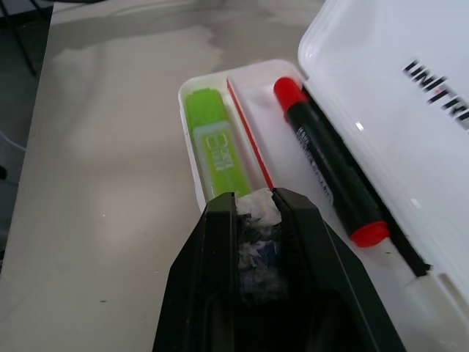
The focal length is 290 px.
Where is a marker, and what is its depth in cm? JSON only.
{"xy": [357, 209], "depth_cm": 14.0}
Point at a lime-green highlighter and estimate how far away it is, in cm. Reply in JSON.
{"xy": [220, 164], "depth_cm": 16.6}
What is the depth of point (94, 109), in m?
0.23
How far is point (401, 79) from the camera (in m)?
0.15
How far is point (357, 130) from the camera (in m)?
0.17
